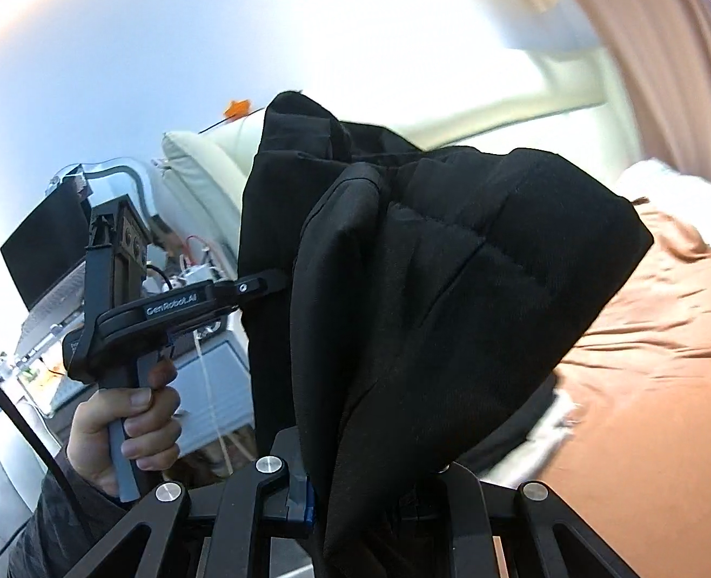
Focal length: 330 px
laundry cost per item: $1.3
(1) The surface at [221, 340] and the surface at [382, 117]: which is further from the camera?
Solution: I'd go with the surface at [382, 117].
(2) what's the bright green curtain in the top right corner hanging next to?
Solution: the curtain there is actually a pinkish brown, not green, and it hangs beside the bed.
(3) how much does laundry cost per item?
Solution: $1.3 per item
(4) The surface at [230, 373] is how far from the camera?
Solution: Its depth is about 44 cm.
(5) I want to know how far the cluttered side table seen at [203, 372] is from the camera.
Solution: Looks like 42 cm.
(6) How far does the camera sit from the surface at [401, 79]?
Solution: The camera is 73 cm from the surface at [401, 79].
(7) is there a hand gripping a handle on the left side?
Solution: yes, a hand is wrapped around a handle on the left.
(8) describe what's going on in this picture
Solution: a piece of black fabric is being held up in front of the camera by handheld grippers, with a hand on one of them at the left. behind it there's a bed with an orange-brown cover and a pale padded headboard. a cluttered table with a screen sits off to the left.
